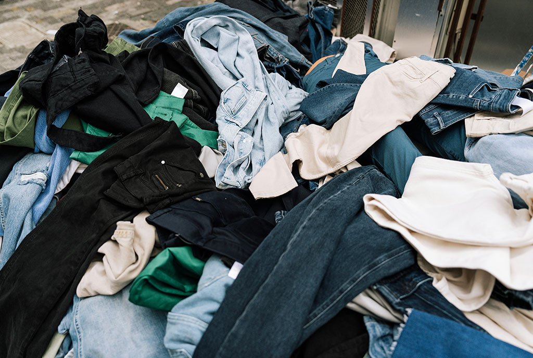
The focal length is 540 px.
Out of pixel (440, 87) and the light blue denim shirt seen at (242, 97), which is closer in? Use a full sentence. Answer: In the comparison between pixel (440, 87) and the light blue denim shirt seen at (242, 97), the closer to the camera is pixel (440, 87).
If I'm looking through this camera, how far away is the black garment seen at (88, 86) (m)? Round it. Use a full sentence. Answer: From where the picture was taken, the black garment seen at (88, 86) is about 1.6 m away.
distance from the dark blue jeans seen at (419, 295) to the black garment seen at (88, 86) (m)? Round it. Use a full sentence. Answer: The black garment seen at (88, 86) lies at a distance from the dark blue jeans seen at (419, 295) of about 1.1 m.
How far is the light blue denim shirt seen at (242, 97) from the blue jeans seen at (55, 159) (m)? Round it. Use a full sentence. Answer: The distance of the light blue denim shirt seen at (242, 97) from the blue jeans seen at (55, 159) is about 0.6 m.
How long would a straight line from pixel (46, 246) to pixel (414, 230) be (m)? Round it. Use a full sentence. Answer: The vector from pixel (46, 246) to pixel (414, 230) has a length of 0.9 m.
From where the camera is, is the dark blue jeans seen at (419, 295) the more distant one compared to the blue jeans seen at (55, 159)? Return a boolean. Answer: False
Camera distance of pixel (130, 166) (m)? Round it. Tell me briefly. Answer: The z-distance from the camera to pixel (130, 166) is 1.5 m.
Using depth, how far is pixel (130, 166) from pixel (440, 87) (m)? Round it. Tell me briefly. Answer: distance from pixel (130, 166) to pixel (440, 87) is roughly 0.9 m
